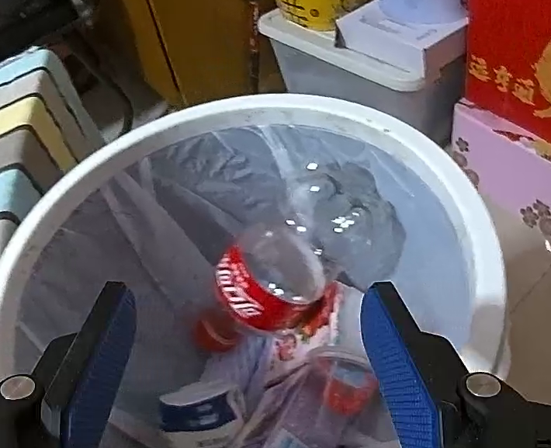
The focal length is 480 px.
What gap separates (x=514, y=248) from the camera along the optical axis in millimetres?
761

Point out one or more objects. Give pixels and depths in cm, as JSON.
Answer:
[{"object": "round white bin", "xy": [475, 272], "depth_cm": 17.2}, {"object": "crumpled plastic bottle", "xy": [285, 272], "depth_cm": 27.1}]

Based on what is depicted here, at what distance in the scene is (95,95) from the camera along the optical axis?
4.095 ft

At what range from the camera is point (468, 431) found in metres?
0.074

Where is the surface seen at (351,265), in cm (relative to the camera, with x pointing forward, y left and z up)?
(29.7, -4.7, -2.7)

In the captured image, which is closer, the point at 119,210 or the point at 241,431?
the point at 241,431

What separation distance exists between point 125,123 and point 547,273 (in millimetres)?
982

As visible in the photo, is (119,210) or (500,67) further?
(500,67)

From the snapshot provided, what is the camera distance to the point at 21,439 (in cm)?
6.5

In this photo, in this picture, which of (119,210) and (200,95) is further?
(200,95)

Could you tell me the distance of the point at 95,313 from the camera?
0.328 ft

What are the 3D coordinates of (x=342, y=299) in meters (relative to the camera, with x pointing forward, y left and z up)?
(0.268, -0.038, -0.043)

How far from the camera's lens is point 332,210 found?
0.288 m

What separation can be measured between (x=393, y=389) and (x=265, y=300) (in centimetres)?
16.3

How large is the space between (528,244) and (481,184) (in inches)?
5.52

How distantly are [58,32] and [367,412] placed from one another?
2.993ft

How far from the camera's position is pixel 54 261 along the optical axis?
0.242m

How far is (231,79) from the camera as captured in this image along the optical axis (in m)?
1.037
